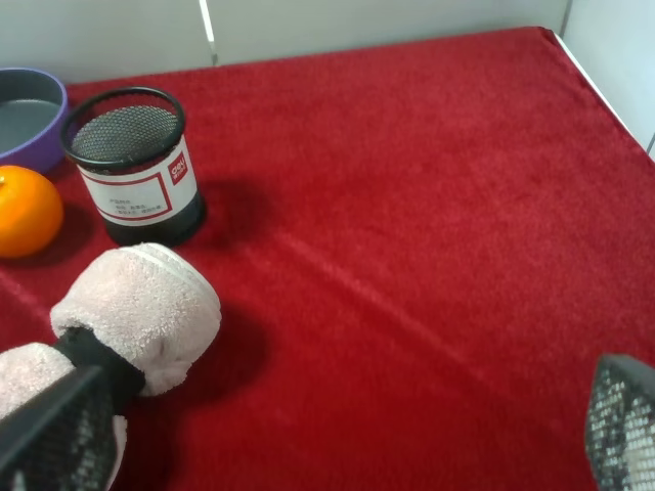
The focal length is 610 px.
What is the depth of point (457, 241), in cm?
48.9
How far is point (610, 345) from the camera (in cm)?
42.1
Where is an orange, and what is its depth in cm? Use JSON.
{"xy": [31, 199], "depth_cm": 47.0}
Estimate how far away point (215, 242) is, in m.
0.50
